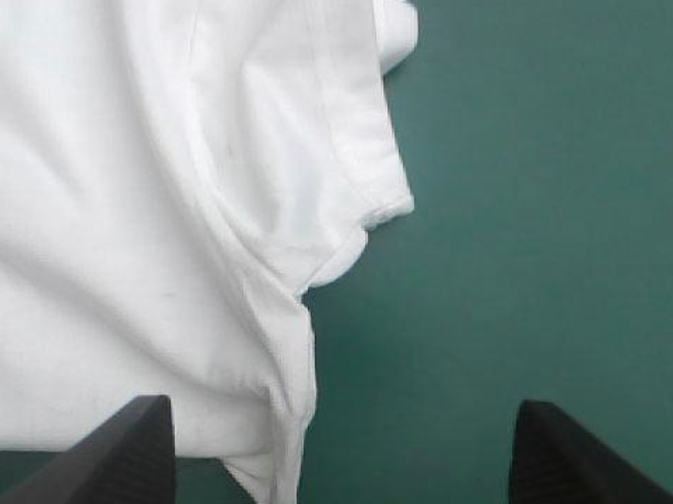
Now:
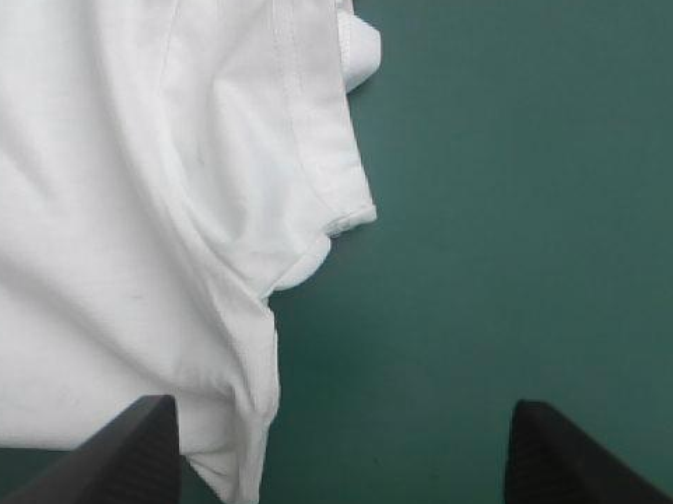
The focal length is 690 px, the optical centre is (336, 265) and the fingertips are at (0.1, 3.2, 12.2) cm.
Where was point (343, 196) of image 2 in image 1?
[379, 186]
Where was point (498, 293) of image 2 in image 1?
[539, 288]
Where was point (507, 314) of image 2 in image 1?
[546, 310]
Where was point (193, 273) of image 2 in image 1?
[226, 270]
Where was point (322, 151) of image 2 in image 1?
[357, 139]
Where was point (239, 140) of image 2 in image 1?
[271, 129]
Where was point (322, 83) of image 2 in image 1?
[356, 65]
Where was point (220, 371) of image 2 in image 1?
[255, 372]
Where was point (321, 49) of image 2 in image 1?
[355, 28]
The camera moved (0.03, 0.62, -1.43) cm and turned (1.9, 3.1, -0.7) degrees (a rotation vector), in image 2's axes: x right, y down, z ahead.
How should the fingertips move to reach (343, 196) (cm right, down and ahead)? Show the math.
In image 1: (379, 186)
Lens distortion: small
Without the rotation = (379, 186) rotated by (-1.9, -3.1, 0.7) degrees = (342, 210)
Disparity in y = 210 − 196 = 14 px
Pixels from centre = 210 − 265 = -55 px
Depth = (focal length × move down − pixels from centre × move ahead) ÷ disparity = (690 × 0.62 − (-55) × (-1.43)) ÷ 14 = (427.8 − 78.65) ÷ 14 = 349.15 ÷ 14 = 24.9 cm
Right of the camera = (x − centre x) × depth ÷ focal length = (343 − 336) × 24.9 ÷ 690 = 0.3 cm
Down from the camera = (y − centre y) × depth ÷ focal length = (196 − 265) × 24.9 ÷ 690 = -2.5 cm
From the fingertips = (right, down, depth) − fingertips = (0.3, -2.5, 24.9) − (0.1, 3.2, 12.2) = (0.2, -5.7, 12.7) cm
Between the fingers? no
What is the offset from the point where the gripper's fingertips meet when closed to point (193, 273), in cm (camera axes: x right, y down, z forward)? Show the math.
In image 1: (226, 270)
Lens distortion: small
Without the rotation = (226, 270) rotated by (-1.9, -3.1, 0.7) degrees = (187, 291)
Disparity in y = 291 − 273 = 18 px
Pixels from centre = 291 − 265 = 26 px
Depth = (focal length × move down − pixels from centre × move ahead) ÷ disparity = (690 × 0.62 − 26 × (-1.43)) ÷ 18 = (427.8 − (-37.18)) ÷ 18 = 464.98 ÷ 18 = 25.8 cm
Right of the camera = (x − centre x) × depth ÷ focal length = (193 − 336) × 25.8 ÷ 690 = -5.3 cm
Down from the camera = (y − centre y) × depth ÷ focal length = (273 − 265) × 25.8 ÷ 690 = 0.3 cm
From the fingertips = (right, down, depth) − fingertips = (-5.3, 0.3, 25.8) − (0.1, 3.2, 12.2) = (-5.4, -2.9, 13.6) cm
Between the fingers? no
